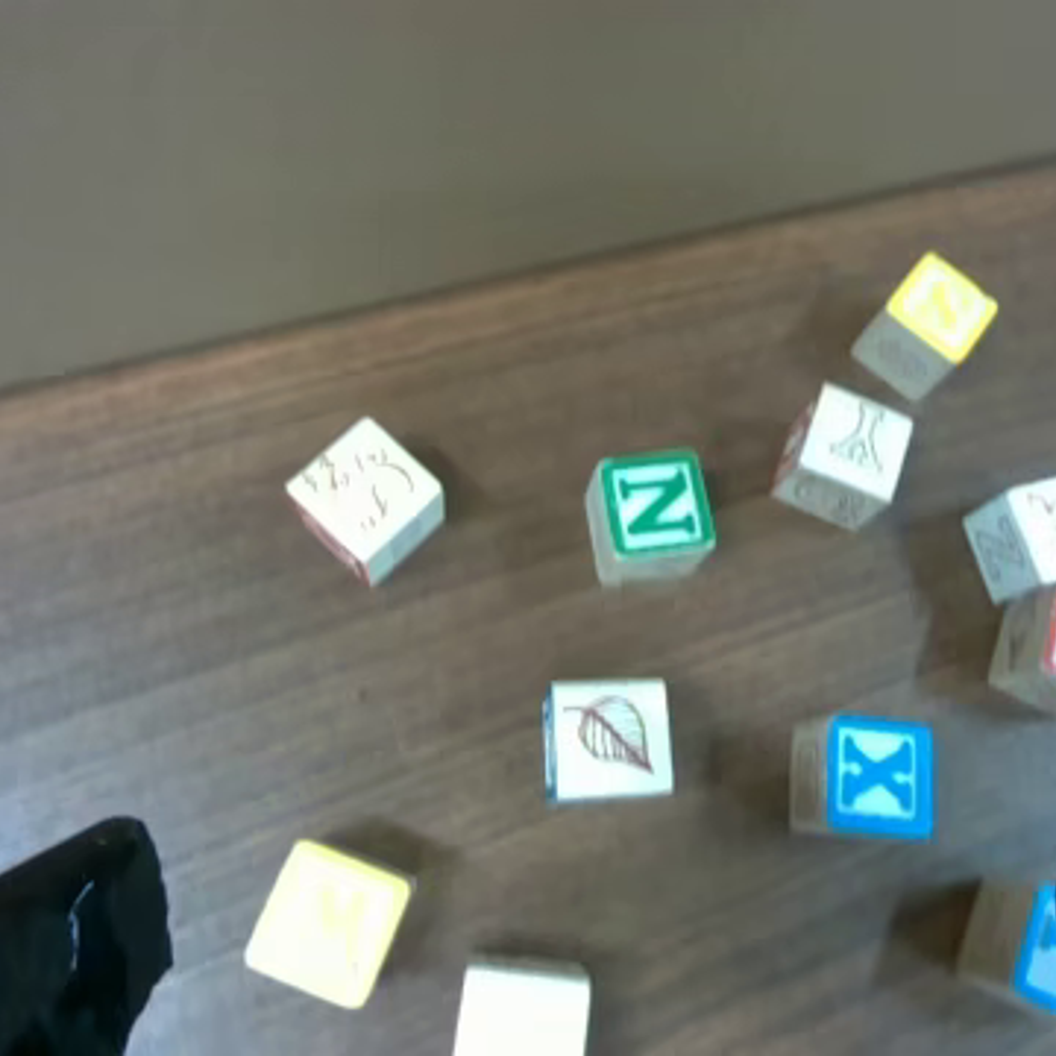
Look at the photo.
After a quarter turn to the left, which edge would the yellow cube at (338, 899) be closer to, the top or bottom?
Bottom.

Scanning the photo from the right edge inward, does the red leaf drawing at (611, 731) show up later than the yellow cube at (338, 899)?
No.

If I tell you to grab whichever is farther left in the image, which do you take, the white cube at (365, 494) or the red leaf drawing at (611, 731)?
The white cube.

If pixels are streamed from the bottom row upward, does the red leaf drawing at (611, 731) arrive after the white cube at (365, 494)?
No.

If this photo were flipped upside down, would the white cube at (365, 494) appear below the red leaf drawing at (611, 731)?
Yes.

